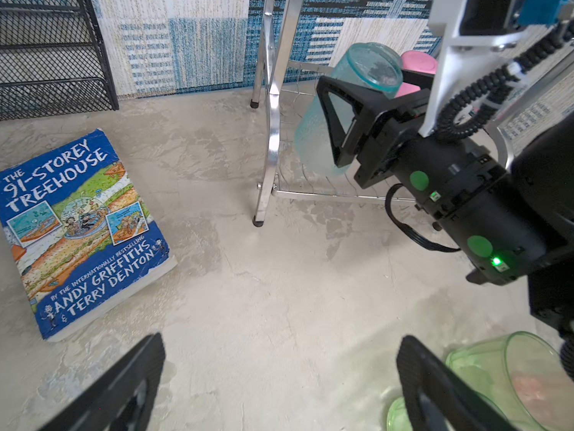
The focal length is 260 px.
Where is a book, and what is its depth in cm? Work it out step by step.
Location: (80, 228)
Edge pixels: (46, 153), (112, 307)
Size in the image = sqrt((112 - 46)**2 + (307 - 153)**2) = 168 px
Physical size ~ 19.9 cm
Distance from the camera = focal length * physical size / size in the image = 260 * 19.9 / 168 = 30.8 cm
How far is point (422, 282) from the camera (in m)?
0.382
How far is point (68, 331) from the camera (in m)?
0.254
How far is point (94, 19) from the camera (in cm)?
32.7
